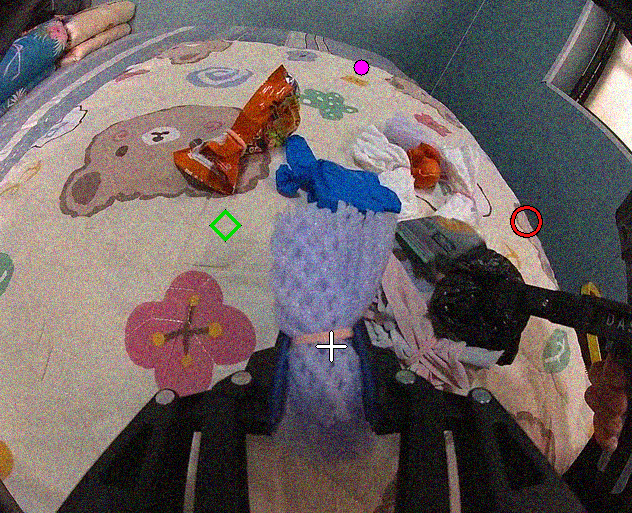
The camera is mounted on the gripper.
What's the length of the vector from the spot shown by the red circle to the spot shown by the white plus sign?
0.451 metres
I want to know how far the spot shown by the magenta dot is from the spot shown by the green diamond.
0.574 metres
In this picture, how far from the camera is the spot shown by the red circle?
0.338 metres
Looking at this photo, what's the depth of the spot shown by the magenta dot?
0.499 metres
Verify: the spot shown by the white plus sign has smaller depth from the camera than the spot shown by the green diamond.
Yes
